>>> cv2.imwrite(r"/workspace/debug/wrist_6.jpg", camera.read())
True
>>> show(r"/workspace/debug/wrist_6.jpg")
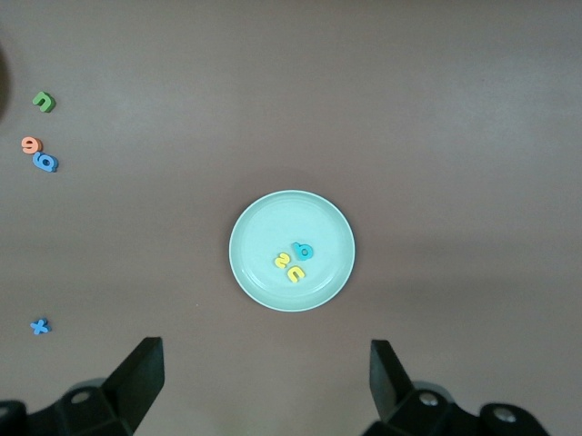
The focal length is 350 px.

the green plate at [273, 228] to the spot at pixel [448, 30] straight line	402 millimeters.
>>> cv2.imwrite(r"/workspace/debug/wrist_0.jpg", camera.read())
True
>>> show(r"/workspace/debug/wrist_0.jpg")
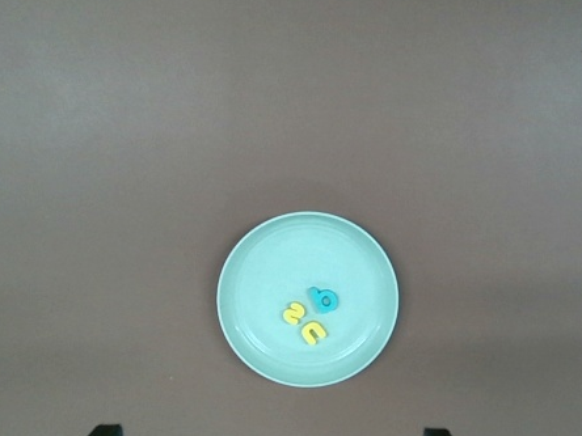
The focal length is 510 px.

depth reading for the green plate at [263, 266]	566 millimeters.
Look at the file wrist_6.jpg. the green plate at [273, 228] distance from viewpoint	569 millimeters.
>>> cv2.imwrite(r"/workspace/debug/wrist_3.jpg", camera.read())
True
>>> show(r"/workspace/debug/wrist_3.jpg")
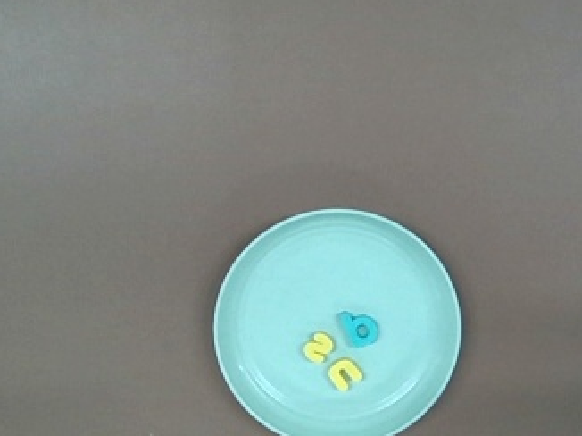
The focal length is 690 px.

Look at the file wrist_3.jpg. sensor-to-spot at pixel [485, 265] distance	560 millimeters.
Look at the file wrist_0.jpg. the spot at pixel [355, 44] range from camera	546 millimeters.
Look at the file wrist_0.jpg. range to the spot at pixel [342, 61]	549 millimeters.
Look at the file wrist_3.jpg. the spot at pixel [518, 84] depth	545 millimeters.
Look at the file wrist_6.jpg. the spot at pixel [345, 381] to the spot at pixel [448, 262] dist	274 millimeters.
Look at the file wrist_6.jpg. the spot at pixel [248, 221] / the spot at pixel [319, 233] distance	114 millimeters.
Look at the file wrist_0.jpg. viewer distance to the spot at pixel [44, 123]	568 millimeters.
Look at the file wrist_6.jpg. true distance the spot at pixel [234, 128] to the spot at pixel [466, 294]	473 millimeters.
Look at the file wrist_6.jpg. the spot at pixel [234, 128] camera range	548 millimeters.
